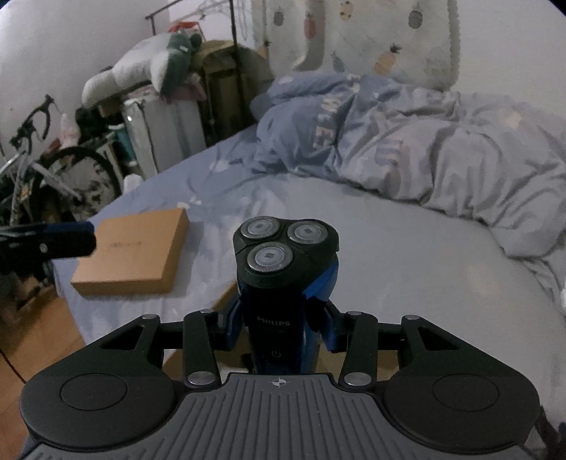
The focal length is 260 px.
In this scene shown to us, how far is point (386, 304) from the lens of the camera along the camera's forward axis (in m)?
0.49

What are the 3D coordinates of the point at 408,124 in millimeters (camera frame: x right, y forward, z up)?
(420, 745, 369)

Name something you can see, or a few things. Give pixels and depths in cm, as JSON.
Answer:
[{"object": "flat orange lid", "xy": [136, 253], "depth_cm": 58.4}, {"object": "electric shaver", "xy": [283, 283], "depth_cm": 10.2}]

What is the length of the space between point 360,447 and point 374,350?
0.04 m

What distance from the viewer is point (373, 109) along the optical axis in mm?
837

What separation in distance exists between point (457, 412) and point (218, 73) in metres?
1.63

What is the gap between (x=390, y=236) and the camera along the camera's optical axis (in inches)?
24.74

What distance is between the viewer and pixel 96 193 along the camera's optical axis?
1.40 metres

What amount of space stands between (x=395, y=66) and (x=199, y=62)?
99.0 centimetres

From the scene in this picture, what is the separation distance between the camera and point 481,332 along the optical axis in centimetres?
40.1

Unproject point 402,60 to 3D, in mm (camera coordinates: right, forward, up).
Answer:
(532, 881, 766)

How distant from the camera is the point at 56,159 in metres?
1.08

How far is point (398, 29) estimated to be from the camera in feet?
2.62

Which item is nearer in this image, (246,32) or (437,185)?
(437,185)

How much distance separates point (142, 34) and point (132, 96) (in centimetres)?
99.5

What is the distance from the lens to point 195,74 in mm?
1150

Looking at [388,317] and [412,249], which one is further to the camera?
[412,249]

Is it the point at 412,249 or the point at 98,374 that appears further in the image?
the point at 412,249
